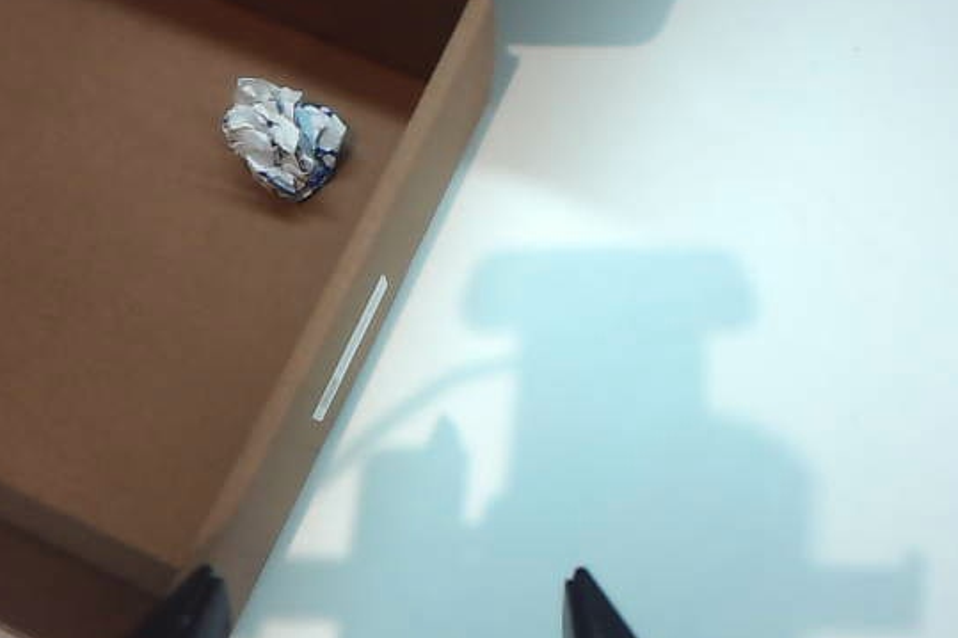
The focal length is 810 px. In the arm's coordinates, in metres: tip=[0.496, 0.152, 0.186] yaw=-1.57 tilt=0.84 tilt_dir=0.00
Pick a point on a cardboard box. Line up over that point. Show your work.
Cardboard box: at (132, 345)
Going straight down, the gripper lands at: (453, 555)
Error right in the picture ≈ -0.102 m
Error up in the picture ≈ 0.060 m
Picture right, in the arm's axes = (cos(yaw), sin(yaw)) = (cos(-1.57), sin(-1.57)) = (0.001, -1.000)
Picture up, in the arm's axes = (-sin(yaw), cos(yaw)) = (1.000, 0.001)
Move = error right · picture right + error up · picture up = -0.102 · (0.001, -1.000) + 0.060 · (1.000, 0.001) = (0.060, 0.102) m
Goal = tip + move = (0.496, 0.152) + (0.060, 0.102) = (0.556, 0.254) m
Distance to move = √(0.060² + 0.102²) = 0.118 m
Lined up before the move (within 0.02 m)? 0.118 ≥ 0.02, so no
